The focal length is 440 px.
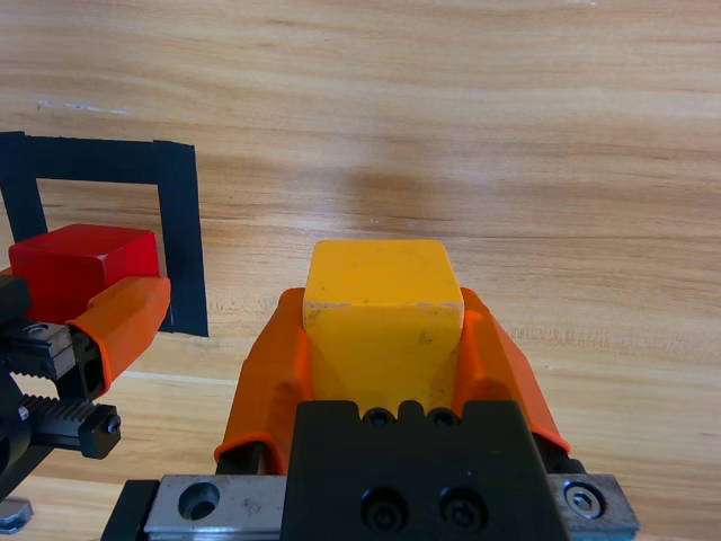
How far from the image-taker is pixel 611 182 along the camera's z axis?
7.84 inches

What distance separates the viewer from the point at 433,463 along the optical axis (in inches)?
2.65

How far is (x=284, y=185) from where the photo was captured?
0.209 m

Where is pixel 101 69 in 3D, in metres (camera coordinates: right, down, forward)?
(-0.115, -0.094, 0.195)

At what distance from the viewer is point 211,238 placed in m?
0.222

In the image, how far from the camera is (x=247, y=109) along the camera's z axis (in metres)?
0.197

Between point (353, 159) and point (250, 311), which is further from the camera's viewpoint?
point (250, 311)

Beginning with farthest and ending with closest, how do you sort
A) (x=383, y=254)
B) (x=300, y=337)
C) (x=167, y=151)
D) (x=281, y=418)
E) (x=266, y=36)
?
1. (x=167, y=151)
2. (x=266, y=36)
3. (x=383, y=254)
4. (x=300, y=337)
5. (x=281, y=418)

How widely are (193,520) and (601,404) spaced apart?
0.240 metres

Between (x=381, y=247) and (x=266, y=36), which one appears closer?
(x=381, y=247)

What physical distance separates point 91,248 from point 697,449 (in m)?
0.333

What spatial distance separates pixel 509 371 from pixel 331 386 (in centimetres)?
4.8

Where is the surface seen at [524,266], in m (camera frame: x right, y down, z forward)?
(0.081, -0.007, 0.217)

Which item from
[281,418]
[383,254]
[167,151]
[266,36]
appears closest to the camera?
[281,418]

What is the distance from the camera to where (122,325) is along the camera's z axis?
163 millimetres

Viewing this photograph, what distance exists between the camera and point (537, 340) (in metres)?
0.232

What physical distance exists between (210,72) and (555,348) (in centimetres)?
21.6

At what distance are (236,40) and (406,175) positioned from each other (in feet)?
0.306

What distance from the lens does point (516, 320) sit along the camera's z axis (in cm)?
22.9

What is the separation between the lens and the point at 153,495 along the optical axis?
0.245ft

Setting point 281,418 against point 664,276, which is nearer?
point 281,418

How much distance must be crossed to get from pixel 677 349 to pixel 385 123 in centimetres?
19.1

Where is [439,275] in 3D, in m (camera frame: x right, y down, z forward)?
(0.022, -0.001, 0.123)
